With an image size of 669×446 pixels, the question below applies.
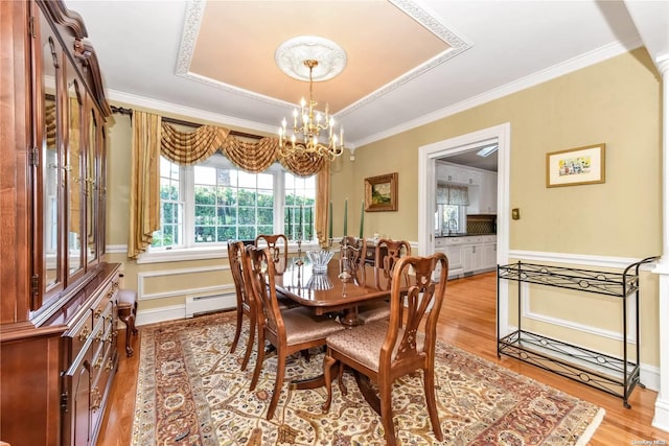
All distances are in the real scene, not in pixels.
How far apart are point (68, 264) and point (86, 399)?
0.63m

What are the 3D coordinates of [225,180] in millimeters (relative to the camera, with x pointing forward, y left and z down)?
(3809, 1469, -576)

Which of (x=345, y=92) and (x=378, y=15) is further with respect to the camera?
(x=345, y=92)

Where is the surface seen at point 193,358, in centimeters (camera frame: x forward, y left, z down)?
(233, 116, 112)

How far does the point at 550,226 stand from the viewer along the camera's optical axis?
2471 millimetres

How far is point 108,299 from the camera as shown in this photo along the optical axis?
1.77 meters

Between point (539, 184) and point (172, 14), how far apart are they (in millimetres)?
3132

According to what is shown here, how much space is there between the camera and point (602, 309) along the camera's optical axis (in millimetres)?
2201

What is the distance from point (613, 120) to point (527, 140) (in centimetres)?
58

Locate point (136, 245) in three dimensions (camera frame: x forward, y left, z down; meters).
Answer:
(2.98, 2.09, 0.24)

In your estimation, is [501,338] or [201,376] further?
[501,338]

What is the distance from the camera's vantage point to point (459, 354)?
96.2 inches

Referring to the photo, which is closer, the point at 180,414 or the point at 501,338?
the point at 180,414

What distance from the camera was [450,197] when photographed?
6117mm

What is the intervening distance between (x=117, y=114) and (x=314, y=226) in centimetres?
268

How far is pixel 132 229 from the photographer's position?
2.94 m

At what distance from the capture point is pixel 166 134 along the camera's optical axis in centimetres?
314

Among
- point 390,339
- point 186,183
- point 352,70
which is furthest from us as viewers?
point 186,183

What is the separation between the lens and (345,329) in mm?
1849

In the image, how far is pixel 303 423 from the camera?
1.58m

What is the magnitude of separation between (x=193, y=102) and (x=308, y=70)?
159 centimetres

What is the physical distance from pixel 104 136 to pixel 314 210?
2.60m

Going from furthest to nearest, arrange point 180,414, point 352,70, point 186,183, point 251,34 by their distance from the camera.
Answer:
point 186,183 → point 352,70 → point 251,34 → point 180,414
